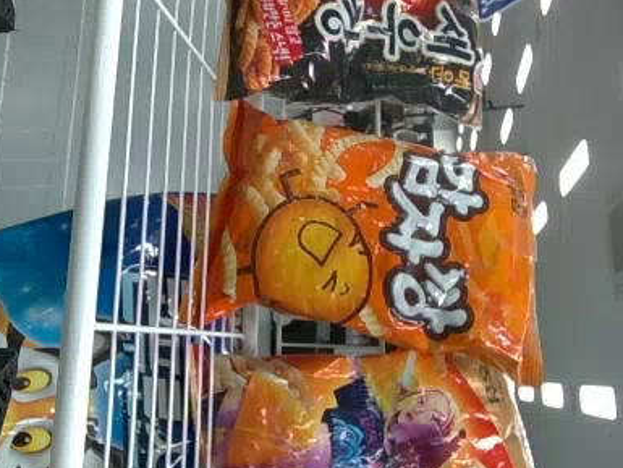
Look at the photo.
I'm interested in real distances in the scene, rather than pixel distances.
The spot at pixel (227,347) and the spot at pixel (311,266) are 10cm apart.
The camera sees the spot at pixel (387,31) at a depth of 46cm.
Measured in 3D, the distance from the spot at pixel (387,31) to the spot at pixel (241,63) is 12cm.
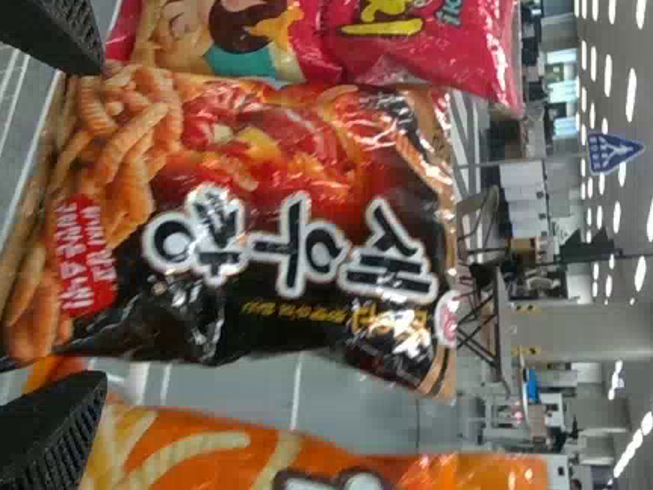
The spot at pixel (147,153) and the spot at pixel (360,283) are 11cm apart.
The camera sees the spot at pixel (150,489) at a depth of 22cm.
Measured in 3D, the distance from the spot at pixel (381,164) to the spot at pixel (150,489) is 17cm.
